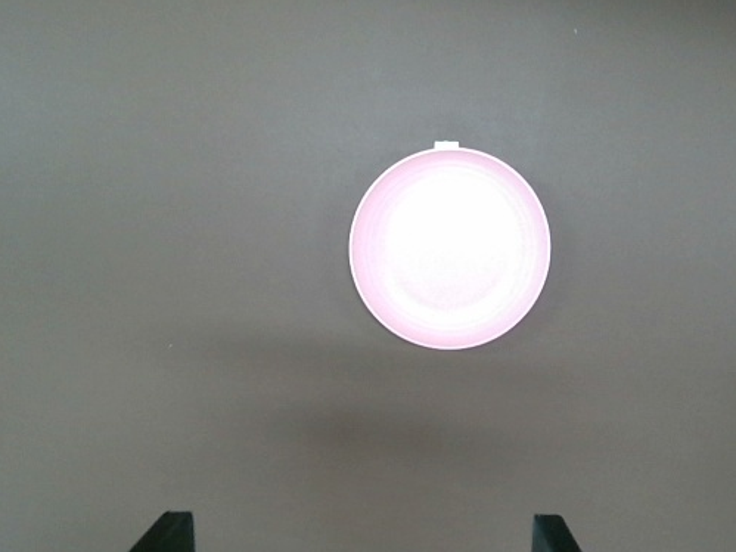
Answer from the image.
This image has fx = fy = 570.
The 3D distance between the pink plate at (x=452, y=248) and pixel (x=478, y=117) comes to 0.131 m.
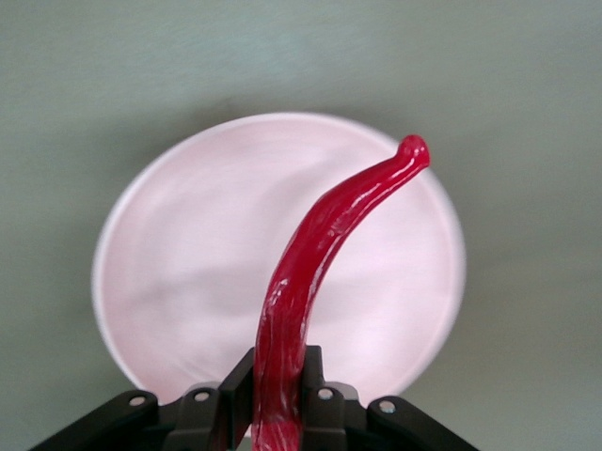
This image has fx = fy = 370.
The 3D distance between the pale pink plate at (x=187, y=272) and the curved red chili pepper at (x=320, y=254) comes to 0.104 m.
